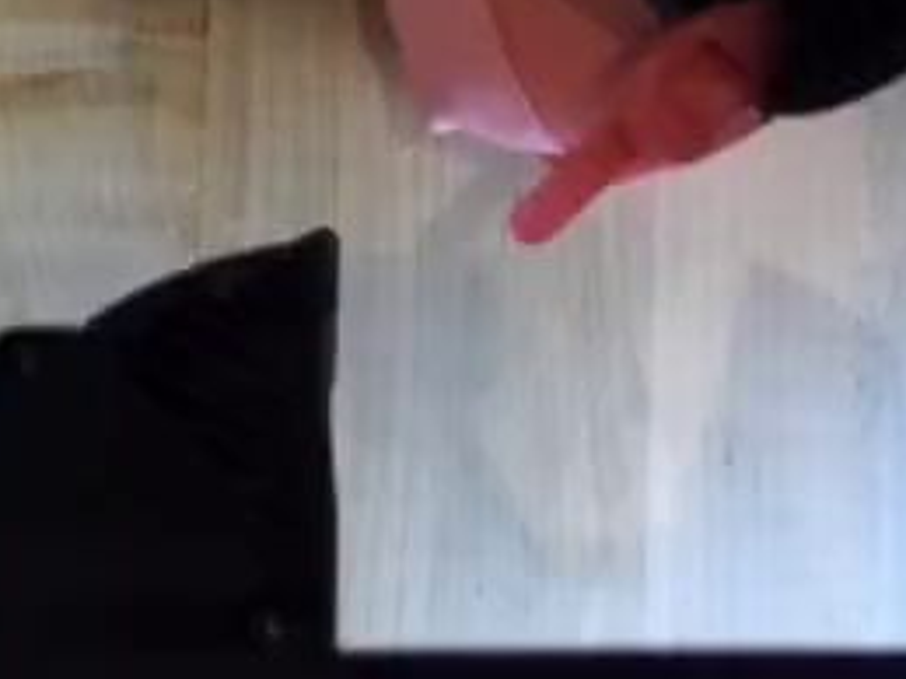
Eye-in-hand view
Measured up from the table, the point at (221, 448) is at 5 inches.
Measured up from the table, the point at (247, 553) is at 6 inches.
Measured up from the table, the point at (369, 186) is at 0 inches.
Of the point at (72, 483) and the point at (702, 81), the point at (72, 483) is higher.
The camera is 10 inches above the table.
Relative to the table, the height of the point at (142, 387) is 5 inches.
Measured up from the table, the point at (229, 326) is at 5 inches.
